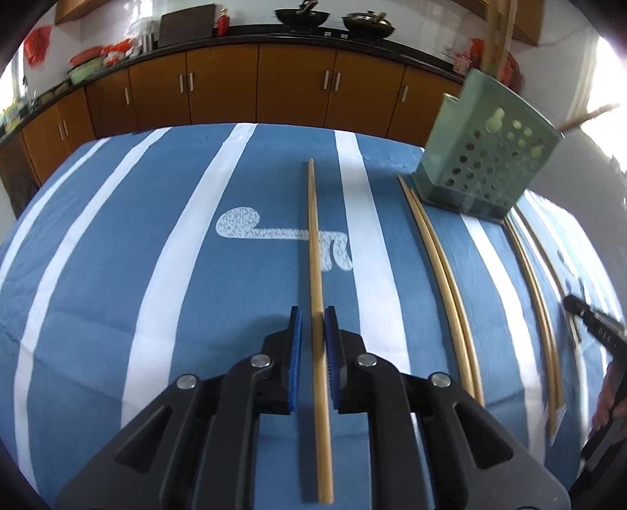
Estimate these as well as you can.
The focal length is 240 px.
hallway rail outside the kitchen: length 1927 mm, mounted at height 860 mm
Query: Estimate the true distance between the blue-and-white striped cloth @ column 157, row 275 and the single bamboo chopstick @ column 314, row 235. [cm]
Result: 11.0 centimetres.
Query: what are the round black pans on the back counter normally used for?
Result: cooking food
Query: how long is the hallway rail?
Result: 1927 mm
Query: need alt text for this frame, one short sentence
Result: A black gripper reaches toward a thin wooden stick on a striped cloth in a kitchen.
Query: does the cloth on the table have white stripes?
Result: yes, it does
